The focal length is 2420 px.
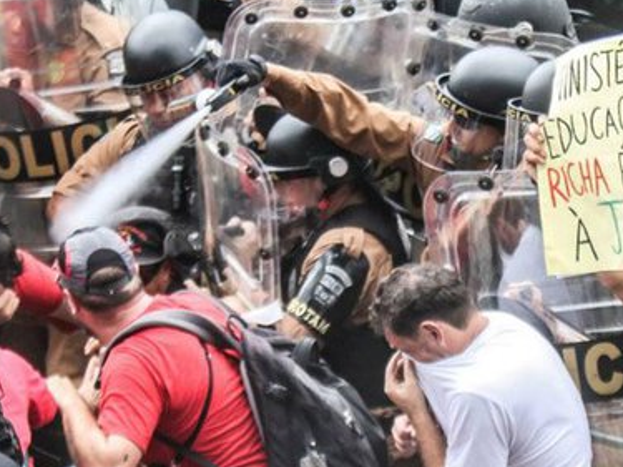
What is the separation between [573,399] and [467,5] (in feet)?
6.44

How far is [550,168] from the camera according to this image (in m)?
6.38

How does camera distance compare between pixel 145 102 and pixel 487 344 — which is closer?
pixel 487 344

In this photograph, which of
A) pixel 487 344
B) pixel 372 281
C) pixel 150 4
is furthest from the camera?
pixel 150 4

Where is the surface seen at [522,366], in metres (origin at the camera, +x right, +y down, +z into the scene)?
(0.52, 0.33, 5.97)

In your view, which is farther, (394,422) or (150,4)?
(150,4)

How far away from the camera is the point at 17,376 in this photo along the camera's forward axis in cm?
659

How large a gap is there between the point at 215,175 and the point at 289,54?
2.36ft

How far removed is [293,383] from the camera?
246 inches

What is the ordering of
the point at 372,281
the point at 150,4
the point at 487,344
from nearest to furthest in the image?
the point at 487,344
the point at 372,281
the point at 150,4

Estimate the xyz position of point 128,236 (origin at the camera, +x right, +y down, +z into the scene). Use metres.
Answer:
(-0.52, 0.01, 6.86)

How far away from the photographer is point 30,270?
7186 mm

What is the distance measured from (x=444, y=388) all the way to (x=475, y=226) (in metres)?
0.81

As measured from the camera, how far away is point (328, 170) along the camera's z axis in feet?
24.1

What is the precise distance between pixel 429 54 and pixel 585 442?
1.97m

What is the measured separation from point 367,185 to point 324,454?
138cm

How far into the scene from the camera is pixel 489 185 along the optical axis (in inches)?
261

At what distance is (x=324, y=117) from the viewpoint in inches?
286

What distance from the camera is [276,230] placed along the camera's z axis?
726 cm

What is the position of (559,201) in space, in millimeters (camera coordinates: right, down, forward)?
(648, -83, 6330)

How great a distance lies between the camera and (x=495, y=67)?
277 inches

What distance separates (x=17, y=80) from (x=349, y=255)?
1.47 m
